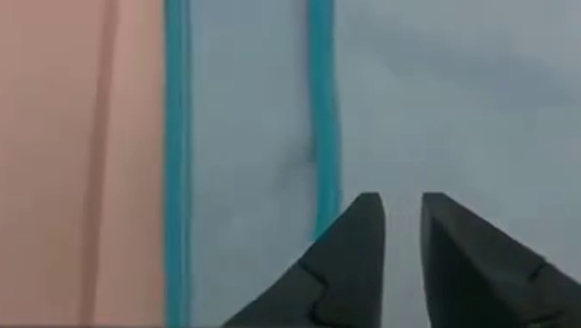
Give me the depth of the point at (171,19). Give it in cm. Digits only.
14
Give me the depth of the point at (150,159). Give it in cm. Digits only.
14
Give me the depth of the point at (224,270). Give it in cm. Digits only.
14
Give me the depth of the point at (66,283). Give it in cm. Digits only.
14
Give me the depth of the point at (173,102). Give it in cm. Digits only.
14
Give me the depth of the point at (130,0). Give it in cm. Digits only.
14
